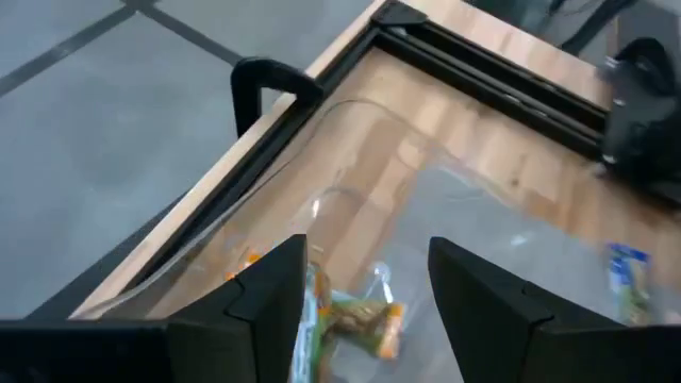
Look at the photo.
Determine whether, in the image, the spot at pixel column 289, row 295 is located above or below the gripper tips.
The spot at pixel column 289, row 295 appears below the gripper tips in the image.
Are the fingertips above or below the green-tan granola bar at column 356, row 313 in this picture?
The fingertips appear above the green-tan granola bar at column 356, row 313 in the picture.
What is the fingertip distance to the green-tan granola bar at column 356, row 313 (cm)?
Estimated at 16.8 cm.
